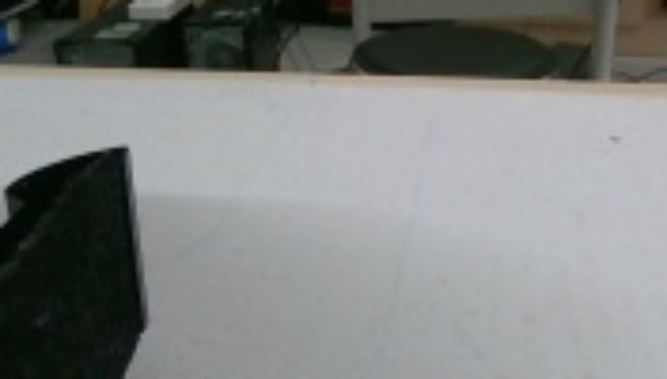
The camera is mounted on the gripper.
> Tell me how far into the scene the spot at (x=13, y=259) sits, measured from the camera.
I'd say 7.4 centimeters.
> How long would a straight line from the spot at (x=346, y=126) to the spot at (x=210, y=164) be?
Somewhere around 7.4 centimeters.
> Work out how far the spot at (x=278, y=233) is from the camera's viewpoint.
31.8 centimeters.
> State how much farther from the camera the spot at (x=119, y=5) is than the spot at (x=589, y=198).
by 149.5 centimeters
> Along the viewing direction, how far away is the spot at (x=361, y=66)?
It's 122.4 centimeters away.
> depth of the spot at (x=210, y=164)
Close to 37.9 centimeters.
